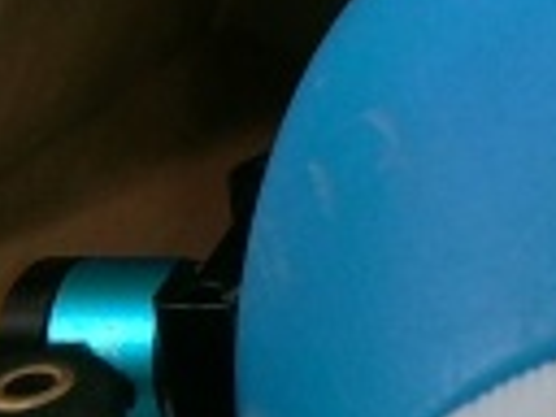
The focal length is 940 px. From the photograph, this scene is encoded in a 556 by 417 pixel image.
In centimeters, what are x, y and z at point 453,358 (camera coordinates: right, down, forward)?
(1.4, 1.2, 7.6)

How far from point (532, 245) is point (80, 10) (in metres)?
0.10

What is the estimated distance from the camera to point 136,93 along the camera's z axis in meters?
0.20

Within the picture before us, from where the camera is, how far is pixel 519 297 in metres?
0.07

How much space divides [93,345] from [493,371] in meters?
0.04

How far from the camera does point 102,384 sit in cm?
8.9

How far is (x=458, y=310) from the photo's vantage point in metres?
0.08

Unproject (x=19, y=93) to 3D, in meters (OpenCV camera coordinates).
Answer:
(-0.036, -0.017, 0.148)

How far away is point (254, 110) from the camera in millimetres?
228

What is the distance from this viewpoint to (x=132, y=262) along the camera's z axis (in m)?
0.11

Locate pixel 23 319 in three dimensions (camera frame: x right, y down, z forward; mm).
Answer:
(-25, 11, 103)

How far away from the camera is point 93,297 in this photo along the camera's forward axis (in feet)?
0.34

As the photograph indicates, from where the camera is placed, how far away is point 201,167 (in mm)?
190

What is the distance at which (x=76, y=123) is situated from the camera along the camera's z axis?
181 mm
